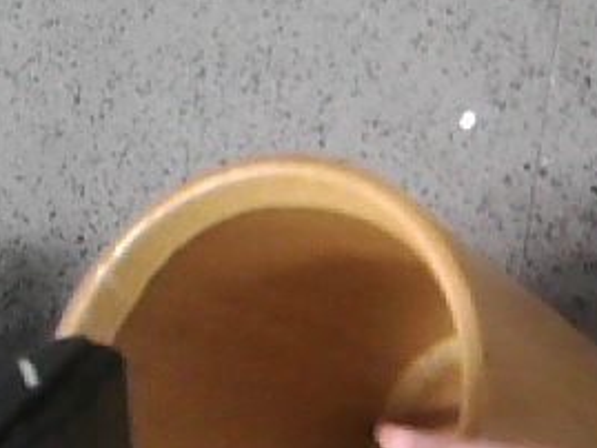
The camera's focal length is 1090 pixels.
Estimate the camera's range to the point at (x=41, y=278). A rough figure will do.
387 mm
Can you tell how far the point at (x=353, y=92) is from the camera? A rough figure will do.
348 mm
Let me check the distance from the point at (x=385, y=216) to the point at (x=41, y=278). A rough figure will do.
229 mm
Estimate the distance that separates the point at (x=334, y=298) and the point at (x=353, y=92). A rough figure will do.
120 mm
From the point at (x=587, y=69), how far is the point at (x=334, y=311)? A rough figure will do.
118 mm
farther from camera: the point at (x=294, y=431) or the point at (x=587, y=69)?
the point at (x=587, y=69)
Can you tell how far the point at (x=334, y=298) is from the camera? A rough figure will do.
243 mm
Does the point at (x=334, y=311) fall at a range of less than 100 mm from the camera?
no
